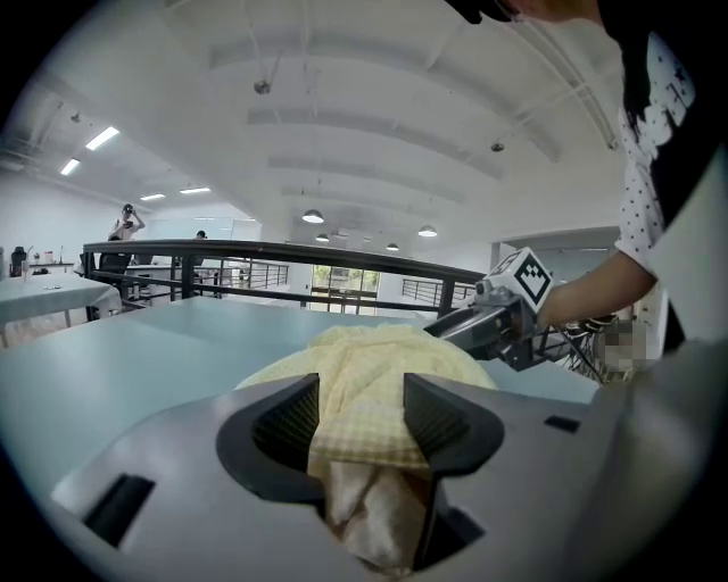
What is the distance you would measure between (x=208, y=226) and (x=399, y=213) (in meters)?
6.46

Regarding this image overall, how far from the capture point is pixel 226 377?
195mm

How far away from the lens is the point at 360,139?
2.83m

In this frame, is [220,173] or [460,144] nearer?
[220,173]

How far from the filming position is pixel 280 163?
3517 millimetres

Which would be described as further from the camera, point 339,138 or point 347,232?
point 347,232

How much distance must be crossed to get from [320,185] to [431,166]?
10.119 feet

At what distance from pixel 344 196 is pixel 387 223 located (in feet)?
6.95

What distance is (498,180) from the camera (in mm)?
3131

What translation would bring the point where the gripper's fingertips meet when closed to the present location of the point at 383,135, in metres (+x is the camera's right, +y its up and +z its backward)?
(0.398, 3.104, -2.562)

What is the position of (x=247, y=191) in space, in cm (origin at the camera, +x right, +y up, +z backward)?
(-269.1, 231.8, -321.4)

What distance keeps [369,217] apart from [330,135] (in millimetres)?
3493

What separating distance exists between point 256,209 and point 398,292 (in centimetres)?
653.8

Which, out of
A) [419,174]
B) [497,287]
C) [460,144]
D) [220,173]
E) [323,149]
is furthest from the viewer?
[419,174]

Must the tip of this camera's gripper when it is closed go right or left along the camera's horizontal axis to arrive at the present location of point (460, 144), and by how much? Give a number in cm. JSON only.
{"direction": "right", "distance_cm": 191.3}

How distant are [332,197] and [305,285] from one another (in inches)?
153.52

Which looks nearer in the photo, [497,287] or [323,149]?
[497,287]

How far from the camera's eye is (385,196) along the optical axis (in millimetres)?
4808

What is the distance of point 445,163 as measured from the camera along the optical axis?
313.5 centimetres

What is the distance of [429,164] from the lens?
10.806 ft

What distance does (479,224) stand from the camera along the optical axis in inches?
162.35

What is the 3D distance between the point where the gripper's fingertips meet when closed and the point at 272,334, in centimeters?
37.0

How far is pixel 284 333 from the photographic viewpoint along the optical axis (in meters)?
0.41

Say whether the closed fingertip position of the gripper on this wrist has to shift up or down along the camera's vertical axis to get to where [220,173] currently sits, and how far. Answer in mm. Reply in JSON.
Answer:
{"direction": "up", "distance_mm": 2175}

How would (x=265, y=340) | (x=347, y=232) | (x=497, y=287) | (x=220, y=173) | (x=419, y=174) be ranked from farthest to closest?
(x=347, y=232) > (x=419, y=174) > (x=220, y=173) > (x=265, y=340) > (x=497, y=287)

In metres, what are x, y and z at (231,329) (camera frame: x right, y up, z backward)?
(-0.331, -0.096, -0.364)

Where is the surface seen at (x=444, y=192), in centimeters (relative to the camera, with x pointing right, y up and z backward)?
(230.6, 280.8, -423.3)
